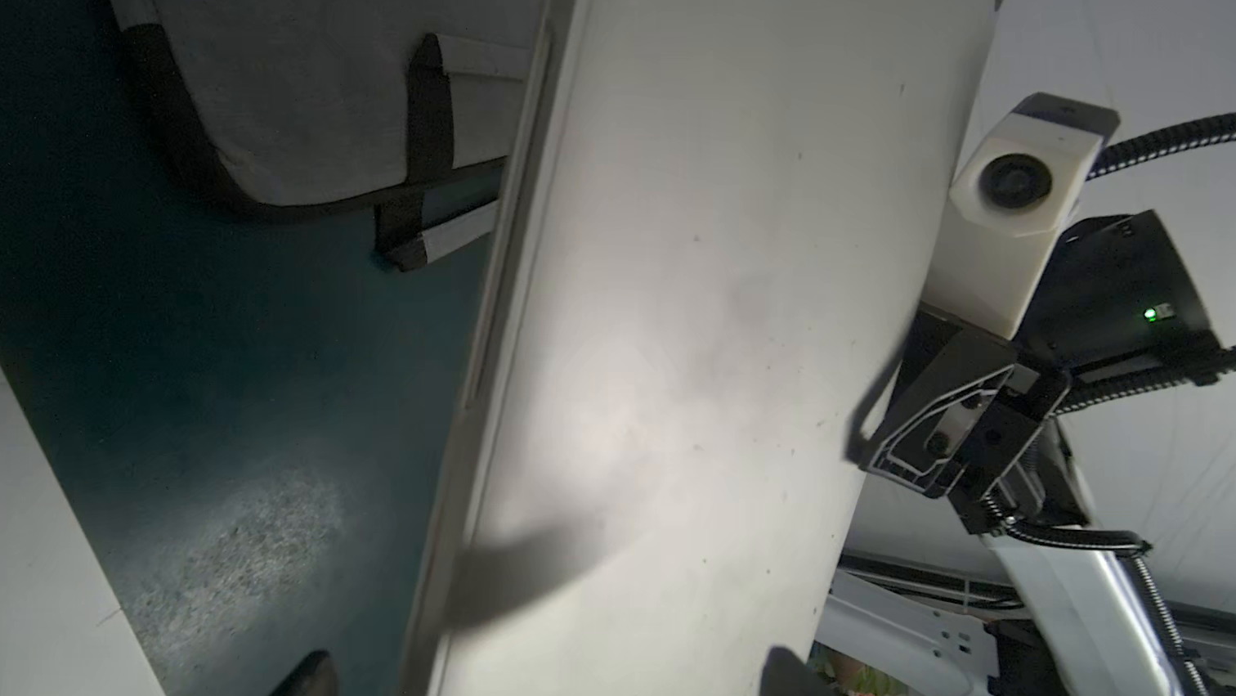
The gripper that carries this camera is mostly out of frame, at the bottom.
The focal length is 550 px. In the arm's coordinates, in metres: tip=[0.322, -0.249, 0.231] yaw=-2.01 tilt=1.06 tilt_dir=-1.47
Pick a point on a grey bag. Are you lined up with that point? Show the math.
Grey bag: at (296, 46)
Where the gripper would land if it went straight down: (523, 679)
Offset right in the image ≈ 0.065 m, after correcting for the viewing angle (in raw pixels, the point is left of the landing spot)
Offset up in the image ≈ 0.191 m
Image right, in the arm's axes = (cos(yaw), sin(yaw)) = (cos(-2.01), sin(-2.01)) = (-0.425, -0.905)
Image up, in the arm's axes = (-sin(yaw), cos(yaw)) = (0.905, -0.425)
Move = offset right × image right + offset up × image up = 0.065 × (-0.425, -0.905) + 0.191 × (0.905, -0.425) = (0.145, -0.140) m
Target = tip + move = (0.322, -0.249) + (0.145, -0.140) = (0.467, -0.389) m
Distance to move = √(0.145² + (-0.140)²) = 0.202 m
Lined up (within 0.02 m)? 0.202 ≥ 0.02, so no
